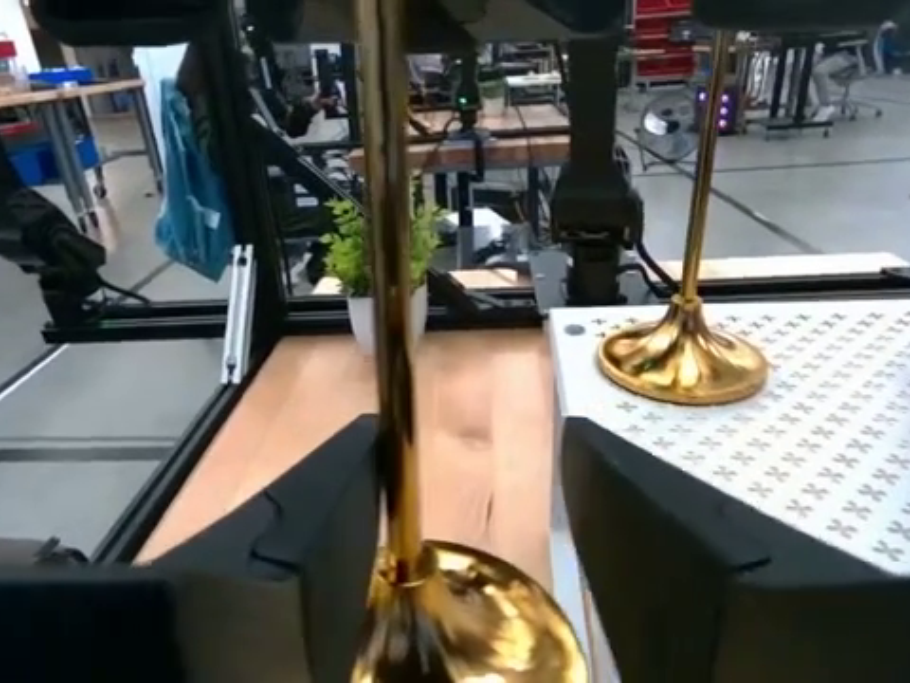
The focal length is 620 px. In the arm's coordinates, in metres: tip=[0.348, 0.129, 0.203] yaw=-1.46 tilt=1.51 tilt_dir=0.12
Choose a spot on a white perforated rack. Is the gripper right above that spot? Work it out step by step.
White perforated rack: at (844, 446)
Spot straight below the gripper: (498, 676)
Offset right in the image ~ 0.121 m
Offset up in the image ~ 0.076 m
Image right, in the arm's axes = (cos(yaw), sin(yaw)) = (cos(-1.46), sin(-1.46)) = (0.111, -0.994)
Image up, in the arm's axes = (-sin(yaw), cos(yaw)) = (0.994, 0.111)
Move = offset right * image right + offset up * image up = 0.121 * (0.111, -0.994) + 0.076 * (0.994, 0.111) = (0.089, -0.112) m
Target = tip + move = (0.348, 0.129) + (0.089, -0.112) = (0.437, 0.017) m
Length of the move = sqrt(0.089**2 + (-0.112)**2) = 0.143 m
Lined up (within 0.02 m)? 0.143 >= 0.02, so no
